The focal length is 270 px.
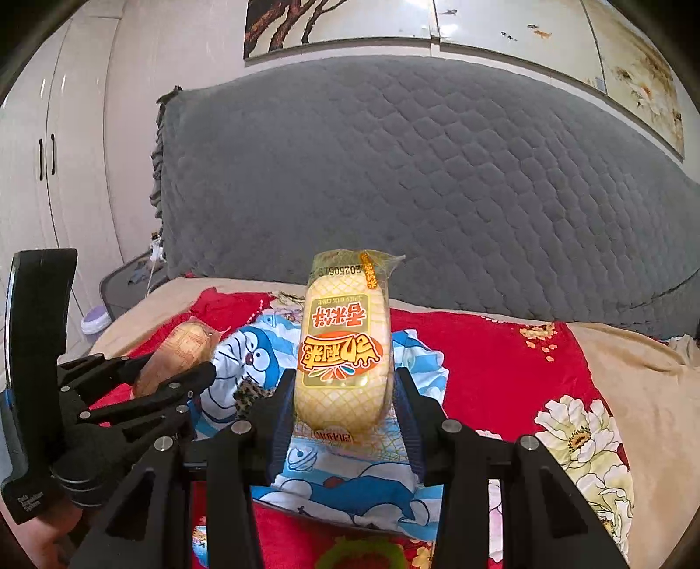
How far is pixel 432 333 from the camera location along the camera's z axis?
17.51 inches

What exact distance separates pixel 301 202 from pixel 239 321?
293 mm

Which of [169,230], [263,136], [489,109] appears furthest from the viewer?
[169,230]

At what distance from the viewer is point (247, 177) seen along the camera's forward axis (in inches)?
22.28

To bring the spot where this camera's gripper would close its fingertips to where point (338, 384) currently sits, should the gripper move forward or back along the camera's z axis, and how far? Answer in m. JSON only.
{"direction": "back", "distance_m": 0.030}

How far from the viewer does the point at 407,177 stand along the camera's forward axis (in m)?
0.498

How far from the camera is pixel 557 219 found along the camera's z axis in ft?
1.440

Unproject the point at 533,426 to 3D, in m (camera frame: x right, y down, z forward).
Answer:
(0.238, 0.155, 0.258)

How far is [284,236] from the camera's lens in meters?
0.606

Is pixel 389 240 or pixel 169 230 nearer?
pixel 389 240

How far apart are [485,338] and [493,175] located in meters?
0.334

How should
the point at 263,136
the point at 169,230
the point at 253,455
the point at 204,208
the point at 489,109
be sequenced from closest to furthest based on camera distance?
1. the point at 253,455
2. the point at 489,109
3. the point at 263,136
4. the point at 204,208
5. the point at 169,230

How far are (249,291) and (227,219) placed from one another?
0.204 m

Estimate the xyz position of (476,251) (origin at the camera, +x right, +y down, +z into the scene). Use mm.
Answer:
(274, -116, 520)

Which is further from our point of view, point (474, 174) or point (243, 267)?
point (243, 267)

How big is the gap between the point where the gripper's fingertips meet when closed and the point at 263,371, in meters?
0.296

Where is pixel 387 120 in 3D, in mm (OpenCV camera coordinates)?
(84, -387, 459)

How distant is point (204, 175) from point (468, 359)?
0.741 m

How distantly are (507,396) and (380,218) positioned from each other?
1.369 feet

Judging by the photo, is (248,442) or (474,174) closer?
(248,442)

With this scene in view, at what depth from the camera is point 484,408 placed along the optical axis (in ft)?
0.996

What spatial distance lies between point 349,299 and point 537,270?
0.576 meters

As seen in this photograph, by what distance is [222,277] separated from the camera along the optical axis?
68.9cm

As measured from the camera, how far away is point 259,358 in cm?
38.9

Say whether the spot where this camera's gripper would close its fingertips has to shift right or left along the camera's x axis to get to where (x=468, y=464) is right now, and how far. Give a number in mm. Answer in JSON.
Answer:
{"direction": "right", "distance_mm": 30}

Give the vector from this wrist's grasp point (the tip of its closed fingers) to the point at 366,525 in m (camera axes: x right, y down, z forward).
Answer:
(0.016, 0.156, 0.048)

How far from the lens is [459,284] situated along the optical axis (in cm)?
55.5
